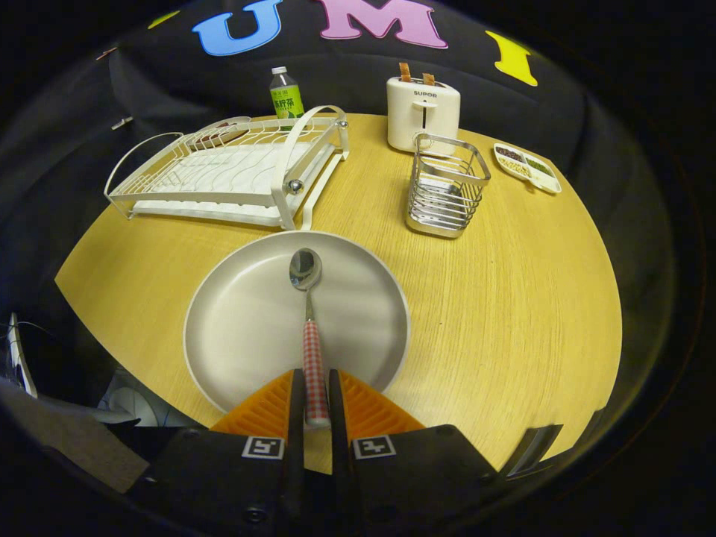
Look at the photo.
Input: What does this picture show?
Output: A robot gripper is over a wooden table set with kitchen items, in front of a black backdrop with colourful letters.
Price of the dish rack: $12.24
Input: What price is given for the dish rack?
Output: The dish rack is priced at $12.24.
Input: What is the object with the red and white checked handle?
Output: A spoon
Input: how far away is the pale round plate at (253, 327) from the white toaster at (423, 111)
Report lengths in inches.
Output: 15.8 inches
